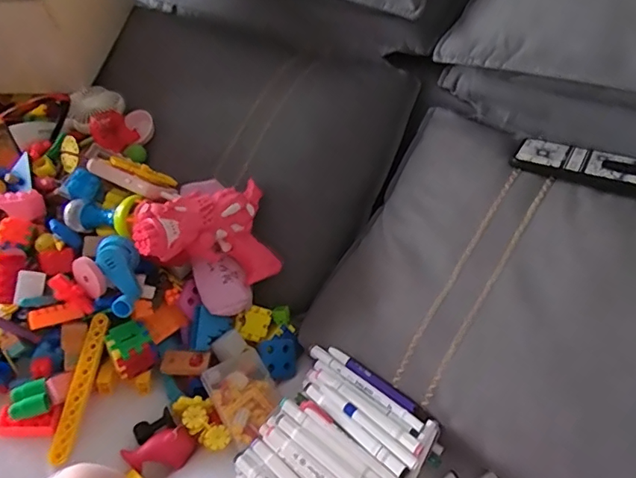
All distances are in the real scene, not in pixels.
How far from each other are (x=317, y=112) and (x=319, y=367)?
394 mm

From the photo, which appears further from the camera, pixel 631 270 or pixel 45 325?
pixel 45 325

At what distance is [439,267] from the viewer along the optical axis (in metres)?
0.625

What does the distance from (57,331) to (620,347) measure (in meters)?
0.670

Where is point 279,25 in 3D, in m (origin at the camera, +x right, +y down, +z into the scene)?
(-0.064, -0.357, 0.857)

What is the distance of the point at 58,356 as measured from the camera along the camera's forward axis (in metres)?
0.656

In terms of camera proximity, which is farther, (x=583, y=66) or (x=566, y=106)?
(x=566, y=106)

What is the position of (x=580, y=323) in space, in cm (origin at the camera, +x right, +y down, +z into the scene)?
(28.1, 9.1, 54.9)

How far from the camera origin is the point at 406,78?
78.7cm

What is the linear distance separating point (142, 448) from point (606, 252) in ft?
1.914

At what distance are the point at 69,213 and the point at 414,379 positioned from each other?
0.506 m

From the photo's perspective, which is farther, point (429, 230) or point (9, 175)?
point (9, 175)

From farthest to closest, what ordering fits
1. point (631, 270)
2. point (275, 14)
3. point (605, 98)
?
point (275, 14) > point (605, 98) > point (631, 270)

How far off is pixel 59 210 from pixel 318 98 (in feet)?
1.362

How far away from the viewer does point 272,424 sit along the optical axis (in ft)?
1.972

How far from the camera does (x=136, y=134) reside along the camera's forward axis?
808mm

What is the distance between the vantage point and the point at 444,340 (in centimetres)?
59.0

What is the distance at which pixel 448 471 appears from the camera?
60.8 centimetres

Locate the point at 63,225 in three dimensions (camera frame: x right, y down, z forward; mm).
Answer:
(-343, -18, 690)

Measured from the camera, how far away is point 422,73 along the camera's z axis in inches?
30.72

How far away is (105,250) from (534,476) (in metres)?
0.553

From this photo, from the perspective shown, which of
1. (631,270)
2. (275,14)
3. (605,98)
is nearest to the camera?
(631,270)

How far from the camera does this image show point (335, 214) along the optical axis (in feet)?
2.579
